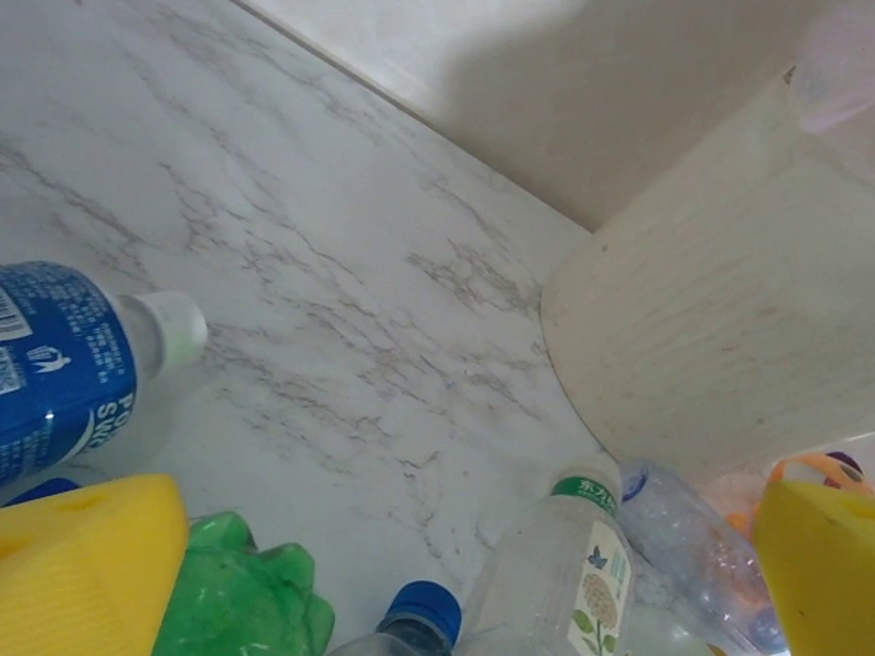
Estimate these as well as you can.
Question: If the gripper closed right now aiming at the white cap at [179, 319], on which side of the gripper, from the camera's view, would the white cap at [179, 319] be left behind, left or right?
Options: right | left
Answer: left

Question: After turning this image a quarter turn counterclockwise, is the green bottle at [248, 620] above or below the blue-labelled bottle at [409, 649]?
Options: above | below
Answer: below

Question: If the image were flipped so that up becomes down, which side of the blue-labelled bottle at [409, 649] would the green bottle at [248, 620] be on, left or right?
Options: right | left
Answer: left

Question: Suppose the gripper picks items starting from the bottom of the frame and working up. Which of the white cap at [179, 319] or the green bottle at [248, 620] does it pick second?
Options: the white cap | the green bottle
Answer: the white cap

